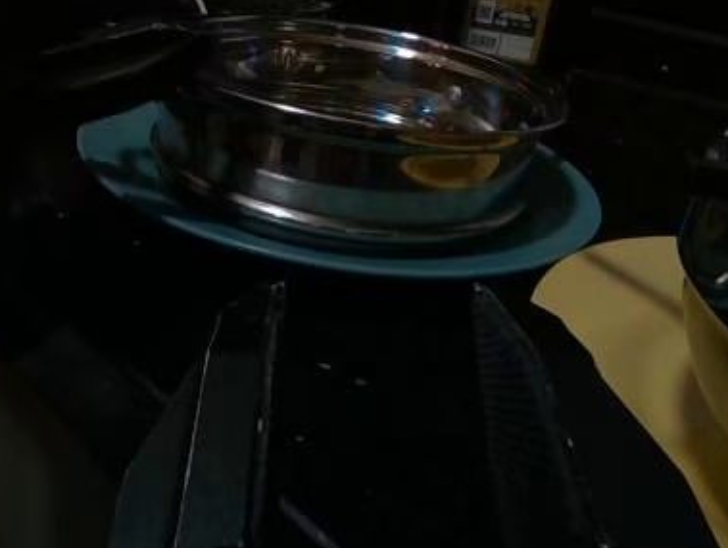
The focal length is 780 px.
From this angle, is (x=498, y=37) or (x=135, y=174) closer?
(x=135, y=174)

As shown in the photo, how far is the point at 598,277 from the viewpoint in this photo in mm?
243

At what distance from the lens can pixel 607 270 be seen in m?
0.248

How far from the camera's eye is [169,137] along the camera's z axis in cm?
26.8

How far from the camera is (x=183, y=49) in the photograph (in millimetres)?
244

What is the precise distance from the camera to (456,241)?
10.38 inches

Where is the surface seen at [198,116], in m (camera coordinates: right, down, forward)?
(-0.055, -0.053, 0.253)

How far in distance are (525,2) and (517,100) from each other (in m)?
0.320

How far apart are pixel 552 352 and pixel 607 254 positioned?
17.7 centimetres

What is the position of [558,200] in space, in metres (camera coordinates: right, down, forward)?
(0.074, -0.029, 0.300)

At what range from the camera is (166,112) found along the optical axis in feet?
0.878

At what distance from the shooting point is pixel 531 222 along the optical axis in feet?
0.942

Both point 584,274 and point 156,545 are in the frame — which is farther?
point 584,274

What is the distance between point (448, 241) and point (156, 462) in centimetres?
19.5

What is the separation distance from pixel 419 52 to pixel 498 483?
0.922 feet

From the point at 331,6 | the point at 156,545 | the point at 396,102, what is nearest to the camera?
the point at 156,545

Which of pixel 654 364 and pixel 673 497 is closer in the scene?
pixel 673 497

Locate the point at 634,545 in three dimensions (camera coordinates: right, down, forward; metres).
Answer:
(0.023, 0.023, 0.069)

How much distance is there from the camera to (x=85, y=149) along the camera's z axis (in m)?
0.276

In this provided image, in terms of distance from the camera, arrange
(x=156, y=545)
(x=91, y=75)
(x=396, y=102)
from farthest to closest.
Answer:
(x=396, y=102) → (x=91, y=75) → (x=156, y=545)

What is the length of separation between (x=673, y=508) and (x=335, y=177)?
183 millimetres

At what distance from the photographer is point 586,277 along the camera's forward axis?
24.2cm

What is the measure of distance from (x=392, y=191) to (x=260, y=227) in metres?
0.045
